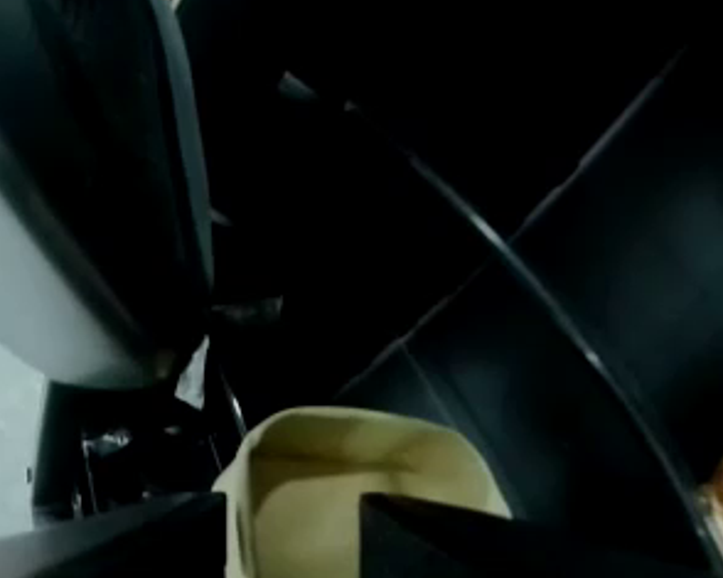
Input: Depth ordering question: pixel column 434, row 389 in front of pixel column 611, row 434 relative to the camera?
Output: No
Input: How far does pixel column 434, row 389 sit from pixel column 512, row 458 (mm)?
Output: 96 mm
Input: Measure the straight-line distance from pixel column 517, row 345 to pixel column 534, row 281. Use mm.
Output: 55 mm
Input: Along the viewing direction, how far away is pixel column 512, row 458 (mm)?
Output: 291 mm
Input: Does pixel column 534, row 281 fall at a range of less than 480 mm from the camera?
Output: Yes
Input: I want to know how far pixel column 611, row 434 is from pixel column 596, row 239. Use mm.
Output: 147 mm
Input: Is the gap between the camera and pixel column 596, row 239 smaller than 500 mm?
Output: Yes
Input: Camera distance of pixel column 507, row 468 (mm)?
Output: 292 mm
